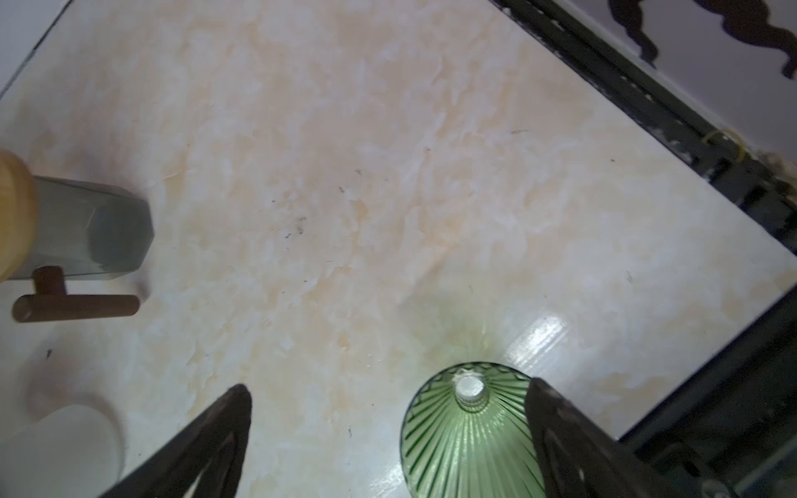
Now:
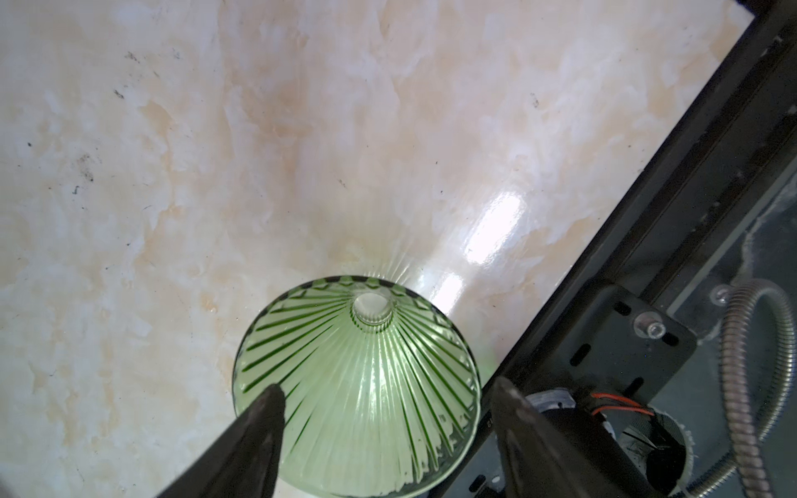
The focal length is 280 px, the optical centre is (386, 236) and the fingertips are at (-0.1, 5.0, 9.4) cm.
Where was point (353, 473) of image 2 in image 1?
out of view
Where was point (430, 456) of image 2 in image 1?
out of view
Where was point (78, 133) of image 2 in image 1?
[306, 203]
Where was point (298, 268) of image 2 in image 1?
[420, 339]
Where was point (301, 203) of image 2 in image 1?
[437, 293]
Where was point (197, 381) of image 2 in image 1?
[309, 400]
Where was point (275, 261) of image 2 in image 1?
[404, 328]
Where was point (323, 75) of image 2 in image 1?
[478, 217]
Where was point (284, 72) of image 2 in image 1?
[452, 208]
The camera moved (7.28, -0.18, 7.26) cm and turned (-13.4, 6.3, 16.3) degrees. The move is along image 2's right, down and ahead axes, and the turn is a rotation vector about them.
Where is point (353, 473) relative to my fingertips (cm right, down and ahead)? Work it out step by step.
In image 1: out of view, so can't triangulate
Estimated depth ≈ 12.0 cm
Right of the camera ≈ -1.4 cm
Down from the camera ≈ 9.6 cm
From the fingertips = (right, down, depth) - fingertips = (-1.4, 9.6, 12.0) - (-0.1, 5.0, 9.4) = (-1.3, 4.6, 2.6) cm
Between the fingers? no
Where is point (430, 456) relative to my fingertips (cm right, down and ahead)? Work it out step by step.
In image 1: out of view, so can't triangulate
Estimated depth ≈ 11.7 cm
Right of the camera ≈ 1.9 cm
Down from the camera ≈ 8.7 cm
From the fingertips = (right, down, depth) - fingertips = (1.9, 8.7, 11.7) - (-0.1, 5.0, 9.4) = (2.0, 3.7, 2.3) cm
Between the fingers? no
